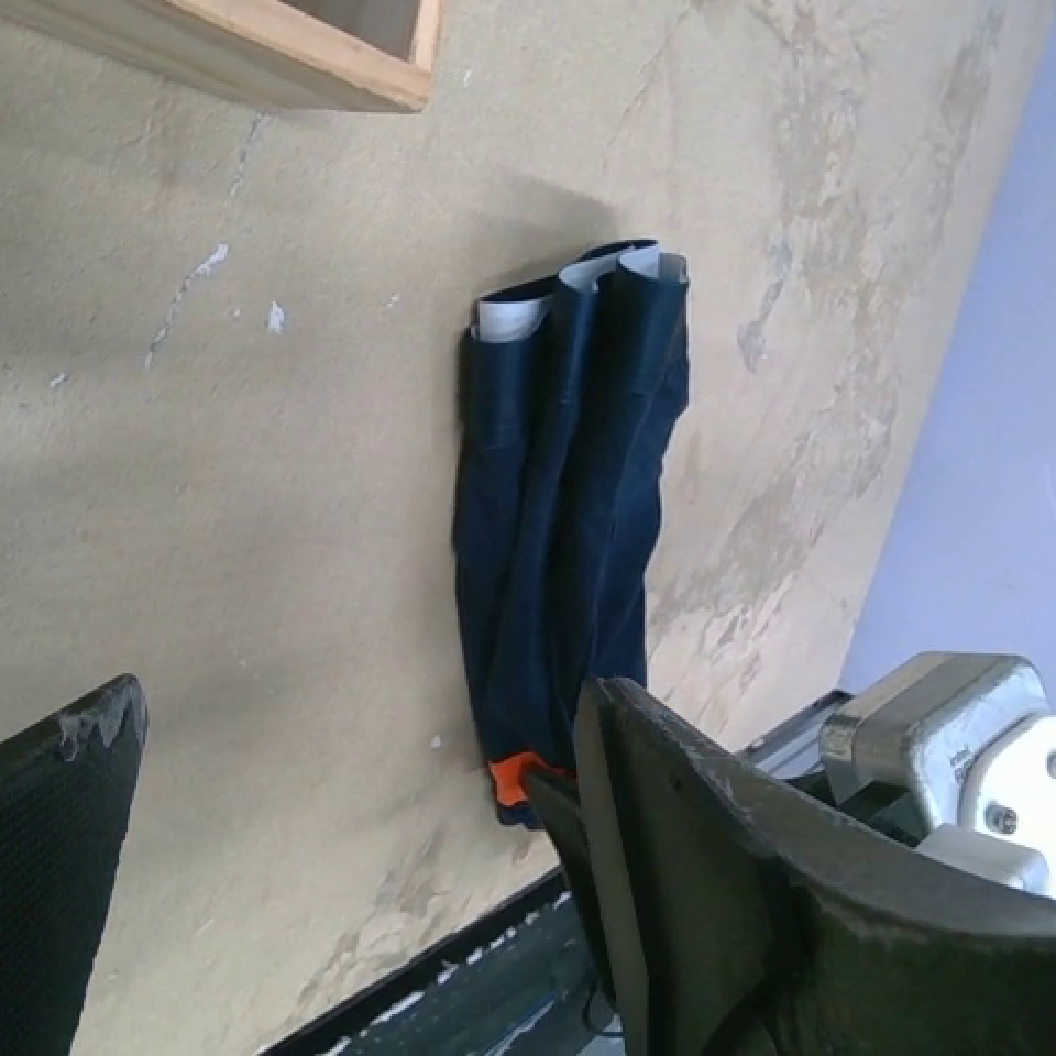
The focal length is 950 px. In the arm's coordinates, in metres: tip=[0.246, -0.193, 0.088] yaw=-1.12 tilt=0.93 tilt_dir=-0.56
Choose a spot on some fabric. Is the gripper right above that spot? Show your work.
Fabric: pixel (575, 346)
Going straight down, the gripper lands at: (99, 557)
Gap right in the picture ≈ 0.135 m
Gap up in the picture ≈ 0.029 m
Picture right, in the arm's axes = (cos(yaw), sin(yaw)) = (cos(-1.12), sin(-1.12)) = (0.436, -0.900)
Picture up, in the arm's axes = (-sin(yaw), cos(yaw)) = (0.900, 0.436)
Move = gap right × picture right + gap up × picture up = 0.135 × (0.436, -0.900) + 0.029 × (0.900, 0.436) = (0.085, -0.109) m
New position = tip + move = (0.246, -0.193) + (0.085, -0.109) = (0.331, -0.302) m
Length of the move = √(0.085² + (-0.109)²) = 0.138 m
Lined up (within 0.02 m)? 0.138 ≥ 0.02, so no
